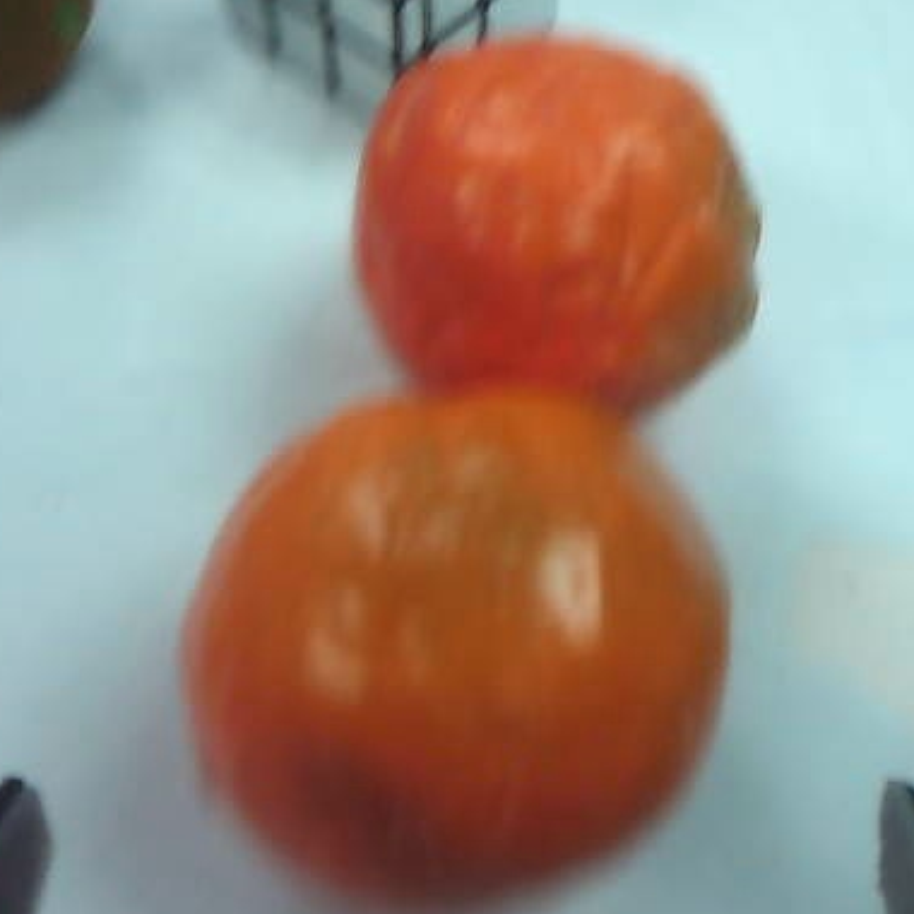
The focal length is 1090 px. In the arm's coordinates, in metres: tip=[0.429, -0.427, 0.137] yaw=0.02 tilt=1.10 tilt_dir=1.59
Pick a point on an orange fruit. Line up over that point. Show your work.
Orange fruit: at (458, 628)
Where the gripper would land: (474, 871)
Offset right in the picture ≈ -0.003 m
Offset up in the picture ≈ 0.023 m
Picture right, in the arm's axes = (cos(yaw), sin(yaw)) = (cos(0.02), sin(0.02)) = (1.000, 0.020)
Picture up, in the arm's axes = (-sin(yaw), cos(yaw)) = (-0.020, 1.000)
Move = offset right · picture right + offset up · picture up = -0.003 · (1.000, 0.020) + 0.023 · (-0.020, 1.000) = (-0.003, 0.023) m
Target = tip + move = (0.429, -0.427) + (-0.003, 0.023) = (0.426, -0.404) m
Length of the move = √((-0.003)² + 0.023²) = 0.023 m
Lined up before the move (within 0.02 m)? 0.023 ≥ 0.02, so no
